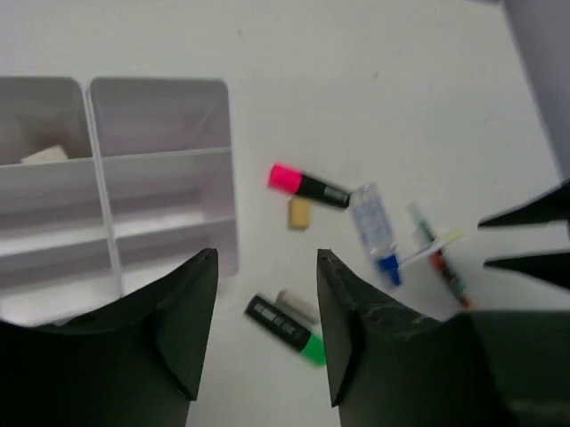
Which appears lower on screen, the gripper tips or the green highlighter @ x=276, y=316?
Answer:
The green highlighter @ x=276, y=316
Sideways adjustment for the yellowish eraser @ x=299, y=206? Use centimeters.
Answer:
Right: 2.9 cm
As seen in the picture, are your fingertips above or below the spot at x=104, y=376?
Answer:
Above
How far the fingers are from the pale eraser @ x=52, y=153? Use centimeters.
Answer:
22.3 cm
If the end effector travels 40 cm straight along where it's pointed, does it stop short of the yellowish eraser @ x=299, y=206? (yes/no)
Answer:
No
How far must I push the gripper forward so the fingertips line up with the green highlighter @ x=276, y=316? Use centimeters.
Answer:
6.8 cm
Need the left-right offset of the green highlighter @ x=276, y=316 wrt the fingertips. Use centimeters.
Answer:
Right: 0.3 cm
